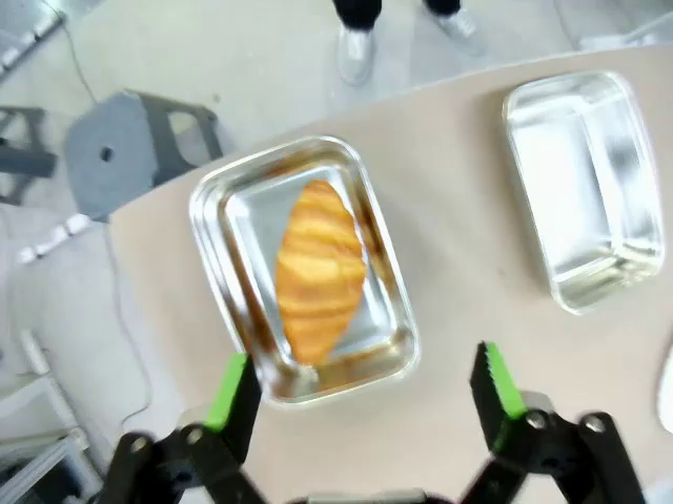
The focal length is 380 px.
- Is the small shiny stainless-steel rectangular pan at pixel (242,204) too wide to grasp if the fingers open to 6 centimetres?
(A) No
(B) Yes
- B
- In the wrist camera's frame, what's the left/right, up/down and forward/back translation from the small shiny stainless-steel rectangular pan at pixel (242,204) to the bread at pixel (321,270)?
(A) 7 centimetres left, 5 centimetres down and 4 centimetres back
(B) 7 centimetres right, 5 centimetres down and 4 centimetres back
(C) 7 centimetres left, 5 centimetres up and 4 centimetres back
(D) 7 centimetres right, 5 centimetres up and 4 centimetres back
- B
- Would the bread at pixel (321,270) turn out too wide for fingers spreading to 10 centimetres?
(A) No
(B) Yes
- A
